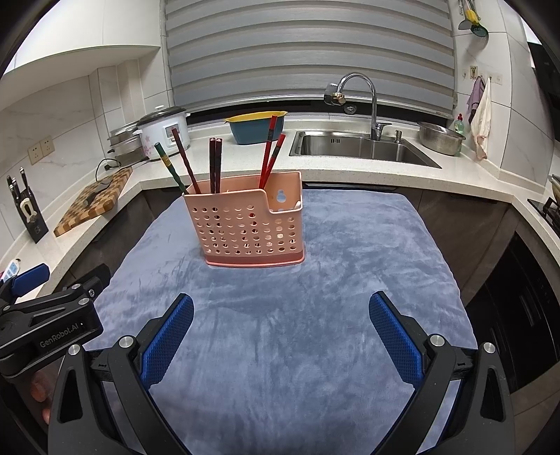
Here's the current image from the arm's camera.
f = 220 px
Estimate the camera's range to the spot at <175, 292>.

13.3 in

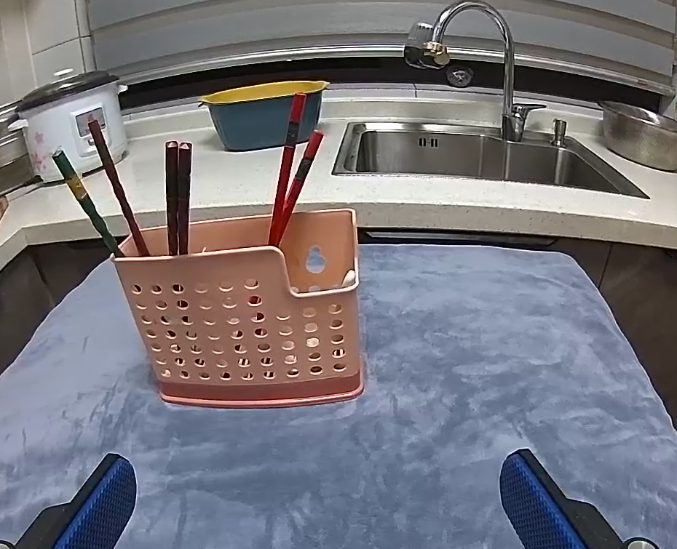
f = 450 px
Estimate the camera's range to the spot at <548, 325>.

17.0 in

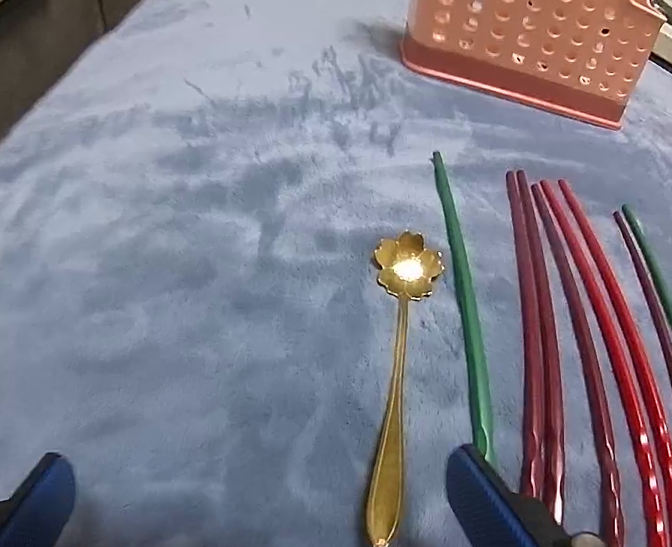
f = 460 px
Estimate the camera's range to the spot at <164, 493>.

4.9 in

